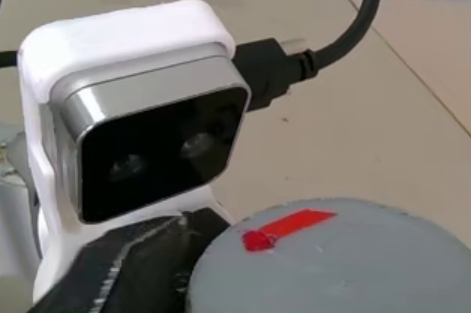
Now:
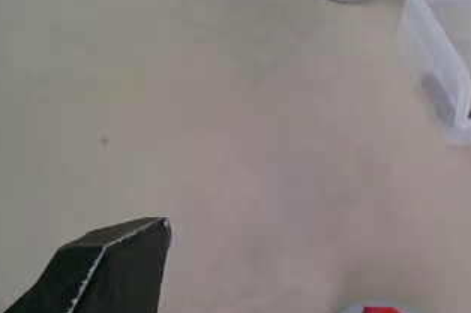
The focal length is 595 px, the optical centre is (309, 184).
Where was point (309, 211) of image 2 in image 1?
out of view
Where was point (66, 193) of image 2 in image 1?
out of view
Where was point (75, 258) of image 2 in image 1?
on the gripper
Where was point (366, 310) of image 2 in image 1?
out of view
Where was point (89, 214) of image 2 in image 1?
out of view
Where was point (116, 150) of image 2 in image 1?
out of view
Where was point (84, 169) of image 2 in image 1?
out of view
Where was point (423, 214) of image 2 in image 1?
out of view
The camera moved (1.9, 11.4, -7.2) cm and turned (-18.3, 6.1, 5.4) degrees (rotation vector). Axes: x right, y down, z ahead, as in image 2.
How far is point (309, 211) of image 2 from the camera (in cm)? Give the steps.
Same point in image 1: out of view, so can't triangulate
Depth by eye ≈ 28.3 cm
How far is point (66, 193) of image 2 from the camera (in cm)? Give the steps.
Same point in image 1: out of view, so can't triangulate
Depth by eye ≈ 26.2 cm
